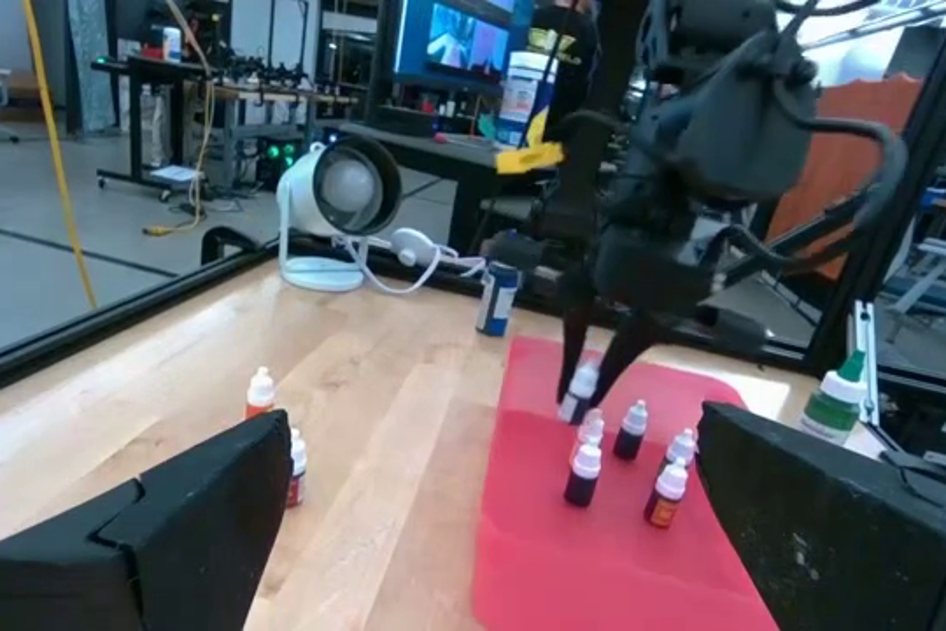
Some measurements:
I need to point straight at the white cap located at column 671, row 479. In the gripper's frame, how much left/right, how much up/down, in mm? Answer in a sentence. To line the gripper up with the white cap located at column 671, row 479 in its own frame, it should move 142 mm to the right and 168 mm down.
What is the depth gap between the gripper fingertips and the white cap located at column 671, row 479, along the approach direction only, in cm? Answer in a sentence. In the pointing direction, the distance still to close between the jaws and the white cap located at column 671, row 479 is 21.6 cm.
